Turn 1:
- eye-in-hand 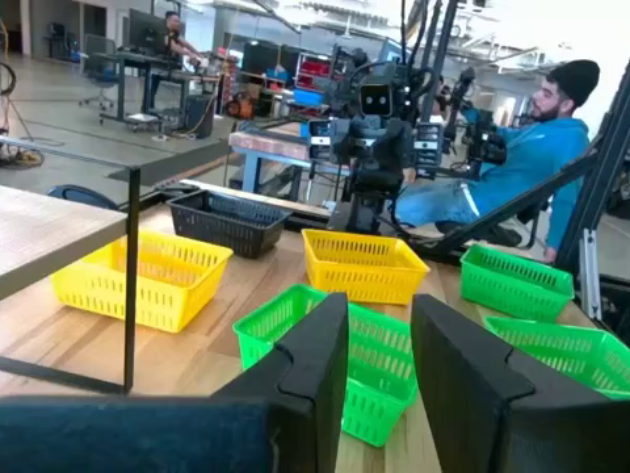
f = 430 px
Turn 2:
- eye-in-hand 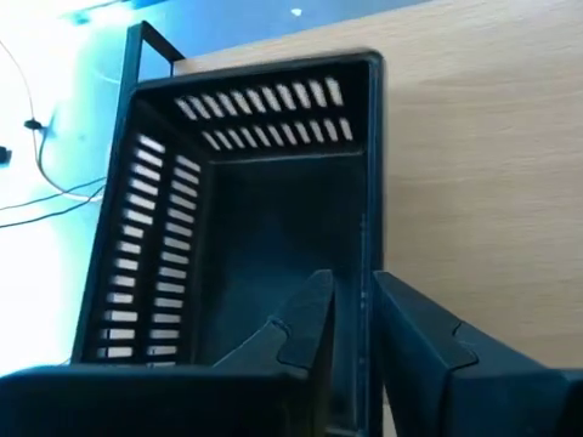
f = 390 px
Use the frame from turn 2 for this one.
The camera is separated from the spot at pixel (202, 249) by 20 centimetres.
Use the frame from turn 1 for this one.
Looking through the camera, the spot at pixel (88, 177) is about 317 centimetres away.
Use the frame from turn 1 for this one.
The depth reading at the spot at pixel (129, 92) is 399 centimetres.
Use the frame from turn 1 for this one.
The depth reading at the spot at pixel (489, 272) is 59 centimetres.
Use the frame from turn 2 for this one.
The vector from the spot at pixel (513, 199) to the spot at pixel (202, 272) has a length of 15 centimetres.
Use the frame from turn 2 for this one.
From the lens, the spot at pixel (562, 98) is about 17 centimetres away.
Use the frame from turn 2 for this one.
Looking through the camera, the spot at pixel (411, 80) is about 19 centimetres away.
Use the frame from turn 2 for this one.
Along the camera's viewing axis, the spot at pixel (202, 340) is 19 centimetres out.
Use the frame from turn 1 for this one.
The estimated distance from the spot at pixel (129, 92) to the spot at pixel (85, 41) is 53 centimetres.
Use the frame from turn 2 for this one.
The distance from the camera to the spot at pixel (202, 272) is 20 centimetres.
